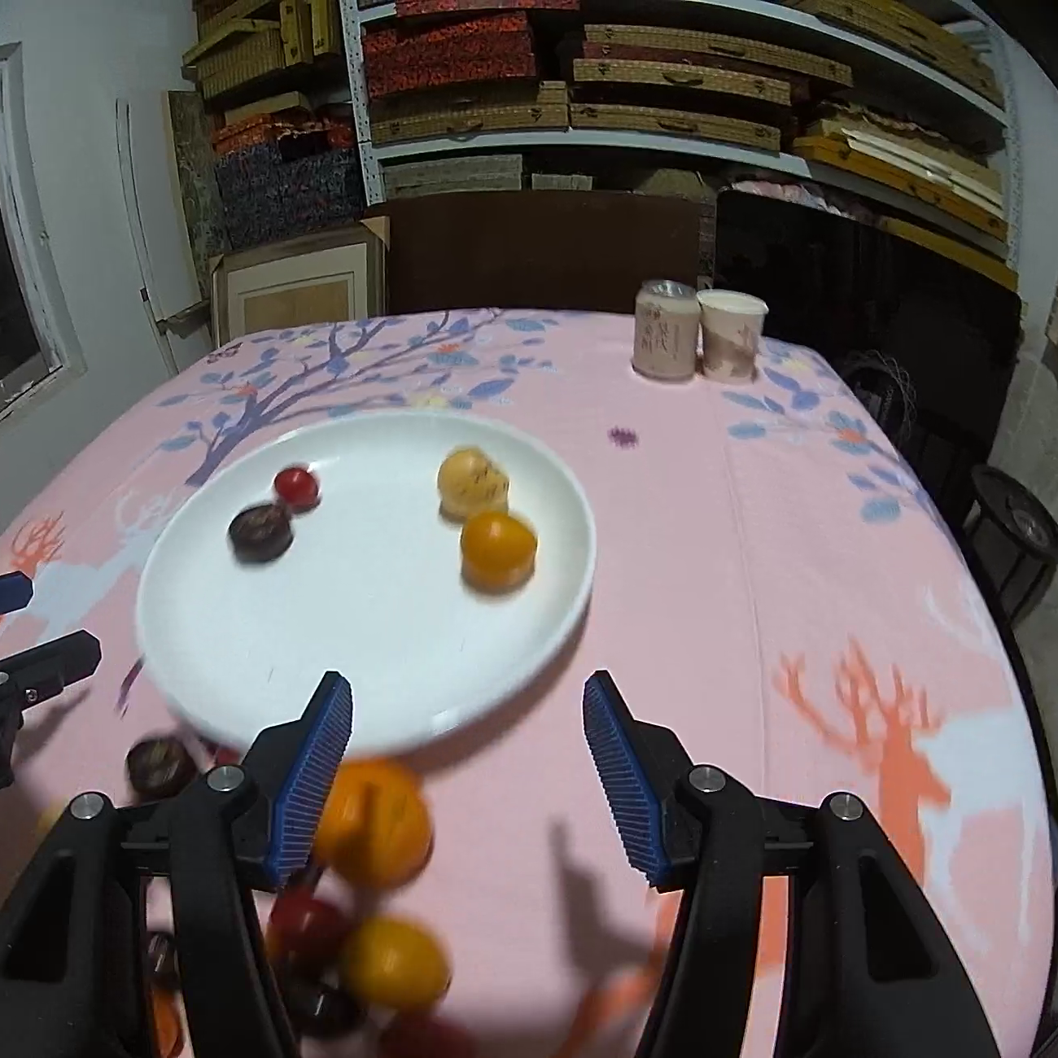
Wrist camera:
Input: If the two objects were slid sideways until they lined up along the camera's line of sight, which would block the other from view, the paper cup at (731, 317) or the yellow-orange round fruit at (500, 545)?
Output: the yellow-orange round fruit
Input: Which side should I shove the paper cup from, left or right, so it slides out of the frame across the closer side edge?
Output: left
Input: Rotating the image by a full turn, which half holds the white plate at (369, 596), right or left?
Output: left
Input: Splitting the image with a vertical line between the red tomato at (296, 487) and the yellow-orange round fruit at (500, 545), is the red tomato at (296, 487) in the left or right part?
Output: left
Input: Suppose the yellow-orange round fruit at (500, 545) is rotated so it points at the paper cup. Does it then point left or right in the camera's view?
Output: right
